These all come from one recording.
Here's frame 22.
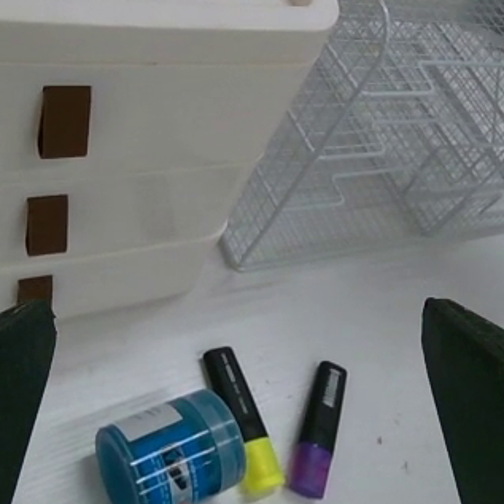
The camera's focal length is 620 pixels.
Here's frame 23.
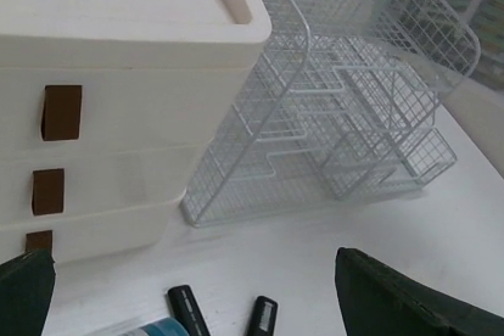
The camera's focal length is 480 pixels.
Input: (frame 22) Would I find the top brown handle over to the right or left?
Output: left
